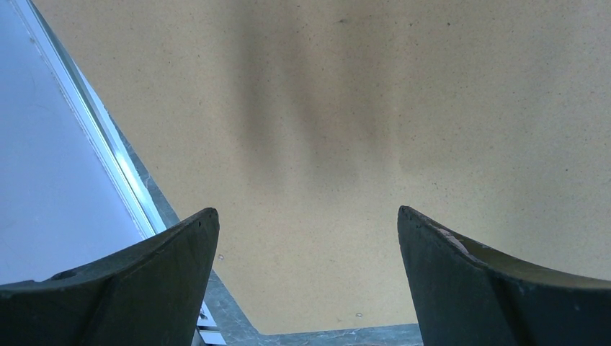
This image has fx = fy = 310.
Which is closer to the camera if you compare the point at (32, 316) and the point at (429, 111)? the point at (32, 316)
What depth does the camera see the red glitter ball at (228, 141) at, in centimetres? not visible
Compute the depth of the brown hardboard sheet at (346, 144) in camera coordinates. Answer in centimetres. roughly 17.2 centimetres
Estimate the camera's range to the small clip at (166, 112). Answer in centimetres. no small clip in view
